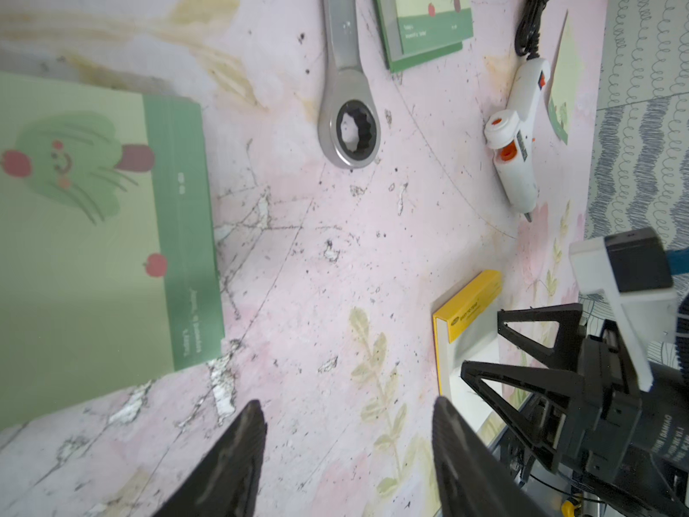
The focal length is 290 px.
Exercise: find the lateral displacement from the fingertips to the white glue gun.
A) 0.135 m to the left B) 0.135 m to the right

B

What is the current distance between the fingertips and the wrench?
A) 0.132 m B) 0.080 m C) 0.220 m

A

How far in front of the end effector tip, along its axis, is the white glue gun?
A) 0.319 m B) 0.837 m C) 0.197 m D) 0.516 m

C

